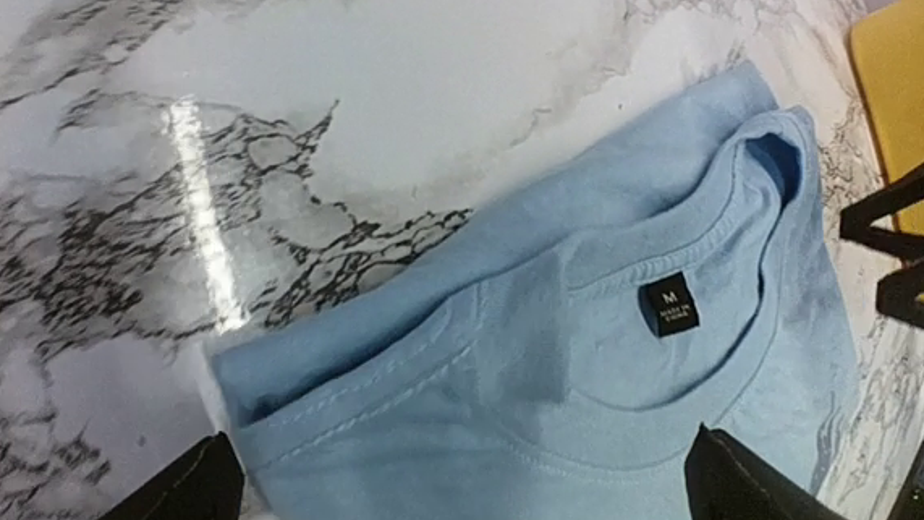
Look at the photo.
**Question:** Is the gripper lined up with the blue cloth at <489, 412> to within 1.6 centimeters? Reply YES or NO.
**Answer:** NO

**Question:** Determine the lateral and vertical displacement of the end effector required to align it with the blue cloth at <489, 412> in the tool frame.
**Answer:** 1 centimeter right; 3 centimeters down

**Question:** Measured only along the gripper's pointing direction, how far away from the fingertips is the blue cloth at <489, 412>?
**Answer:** 4 centimeters

